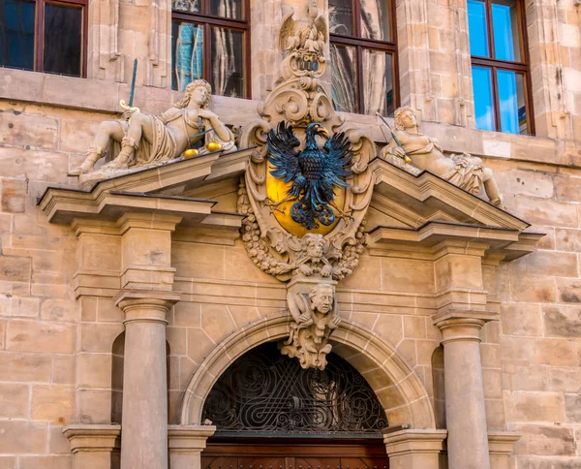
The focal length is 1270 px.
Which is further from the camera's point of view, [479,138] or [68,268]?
[479,138]

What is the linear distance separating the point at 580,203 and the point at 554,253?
2.52 feet

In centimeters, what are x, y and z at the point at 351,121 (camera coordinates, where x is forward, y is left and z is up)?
(1394, -67, 124)

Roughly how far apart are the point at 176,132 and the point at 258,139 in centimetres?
93

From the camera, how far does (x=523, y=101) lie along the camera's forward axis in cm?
1548

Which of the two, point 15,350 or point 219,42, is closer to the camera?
point 15,350

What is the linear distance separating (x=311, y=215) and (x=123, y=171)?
207 cm

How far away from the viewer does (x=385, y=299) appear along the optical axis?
43.7 feet

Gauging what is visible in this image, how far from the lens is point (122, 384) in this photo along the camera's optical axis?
12008mm

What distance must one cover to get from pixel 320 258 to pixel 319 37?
2.47m

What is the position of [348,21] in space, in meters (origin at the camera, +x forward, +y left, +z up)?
(14.88, -0.68, 2.50)

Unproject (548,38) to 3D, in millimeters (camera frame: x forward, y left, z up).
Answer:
(15367, -3129, 2377)

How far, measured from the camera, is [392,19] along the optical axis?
49.3ft

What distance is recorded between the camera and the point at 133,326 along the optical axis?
1182 centimetres

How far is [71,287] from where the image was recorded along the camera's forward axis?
12172mm

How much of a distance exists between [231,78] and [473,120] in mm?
2844

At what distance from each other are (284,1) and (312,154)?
2.11m

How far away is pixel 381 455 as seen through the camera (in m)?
13.6

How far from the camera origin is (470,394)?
42.2ft

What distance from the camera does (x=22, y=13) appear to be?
524 inches

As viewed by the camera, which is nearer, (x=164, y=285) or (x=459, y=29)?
(x=164, y=285)
